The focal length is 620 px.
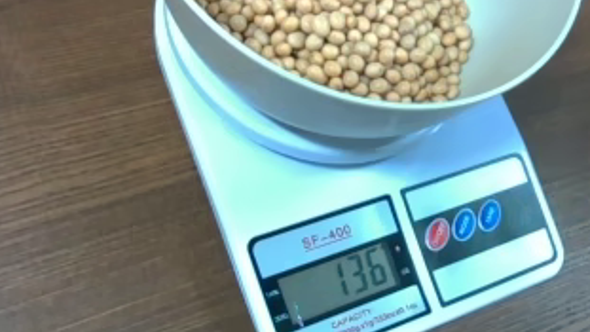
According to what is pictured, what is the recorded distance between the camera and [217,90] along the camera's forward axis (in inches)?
10.14

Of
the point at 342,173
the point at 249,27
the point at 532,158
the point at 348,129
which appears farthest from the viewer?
the point at 532,158

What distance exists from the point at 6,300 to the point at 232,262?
90mm

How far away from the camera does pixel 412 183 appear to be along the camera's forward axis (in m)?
0.275

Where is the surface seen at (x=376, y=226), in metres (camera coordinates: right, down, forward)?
(0.036, 0.027, 0.266)

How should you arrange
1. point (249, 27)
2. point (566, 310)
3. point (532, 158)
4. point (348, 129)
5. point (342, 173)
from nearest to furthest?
1. point (348, 129)
2. point (249, 27)
3. point (342, 173)
4. point (566, 310)
5. point (532, 158)

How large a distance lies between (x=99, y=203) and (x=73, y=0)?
3.95 inches

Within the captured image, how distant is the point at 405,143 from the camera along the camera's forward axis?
275 millimetres

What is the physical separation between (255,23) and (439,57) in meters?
0.078

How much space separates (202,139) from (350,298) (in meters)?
0.092

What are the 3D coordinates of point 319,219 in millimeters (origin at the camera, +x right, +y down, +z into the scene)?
(11, 23, 261)

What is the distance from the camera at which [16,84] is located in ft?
0.932

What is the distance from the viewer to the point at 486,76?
24.8 centimetres

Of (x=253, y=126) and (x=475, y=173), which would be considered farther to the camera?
(x=475, y=173)

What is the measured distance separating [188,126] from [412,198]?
0.102 metres

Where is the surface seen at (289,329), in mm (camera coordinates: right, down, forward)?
(-2, 66, 247)

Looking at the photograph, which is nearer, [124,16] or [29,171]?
[29,171]

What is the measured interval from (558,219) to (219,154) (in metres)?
0.176

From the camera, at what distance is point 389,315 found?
0.257m

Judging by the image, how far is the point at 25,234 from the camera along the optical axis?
0.854ft

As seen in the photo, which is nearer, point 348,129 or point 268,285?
point 348,129

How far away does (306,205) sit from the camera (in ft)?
0.859

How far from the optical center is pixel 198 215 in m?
0.276
